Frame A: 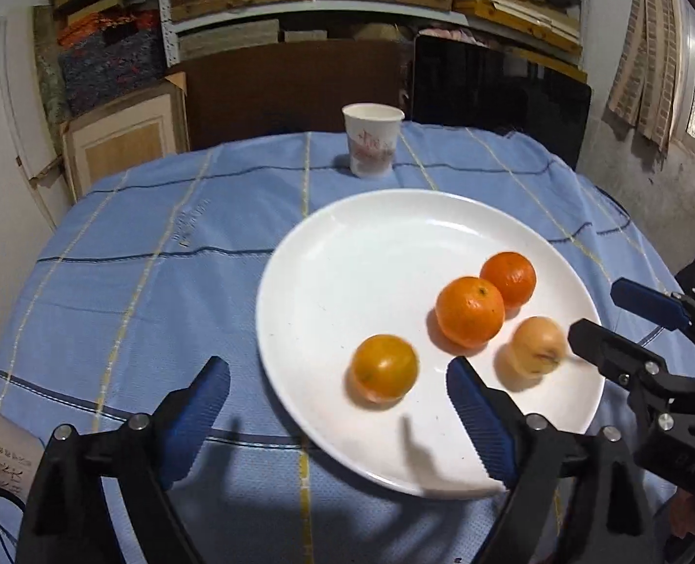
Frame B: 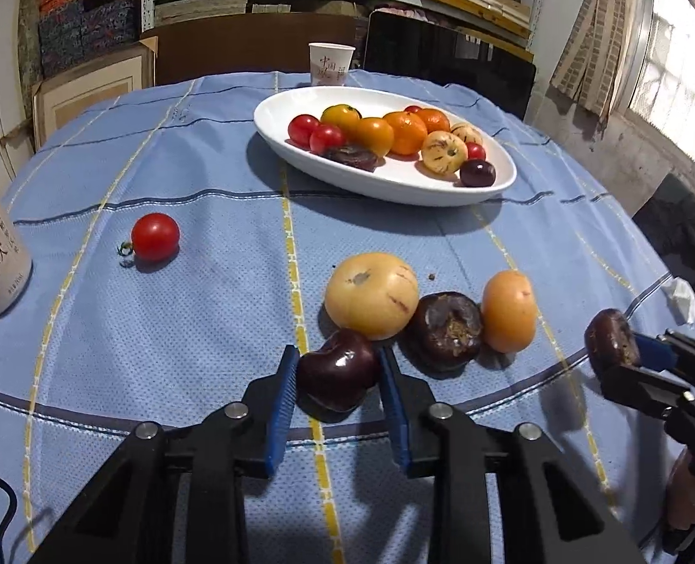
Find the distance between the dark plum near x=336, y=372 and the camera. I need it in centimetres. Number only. 10.6
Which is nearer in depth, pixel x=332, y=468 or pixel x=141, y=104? pixel x=332, y=468
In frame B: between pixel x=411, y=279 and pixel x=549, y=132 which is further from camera pixel x=549, y=132
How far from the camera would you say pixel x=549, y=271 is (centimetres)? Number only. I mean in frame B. 20.5
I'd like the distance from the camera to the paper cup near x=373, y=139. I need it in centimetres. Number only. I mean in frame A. 31.4
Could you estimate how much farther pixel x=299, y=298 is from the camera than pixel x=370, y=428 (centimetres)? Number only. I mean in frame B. 3.7
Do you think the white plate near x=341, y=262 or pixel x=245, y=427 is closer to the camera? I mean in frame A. pixel x=245, y=427
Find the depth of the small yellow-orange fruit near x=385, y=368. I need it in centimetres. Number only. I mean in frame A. 14.5
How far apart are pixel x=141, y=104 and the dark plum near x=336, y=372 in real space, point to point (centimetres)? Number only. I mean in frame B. 51.6
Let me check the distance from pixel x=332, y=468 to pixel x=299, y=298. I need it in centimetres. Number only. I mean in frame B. 8.5
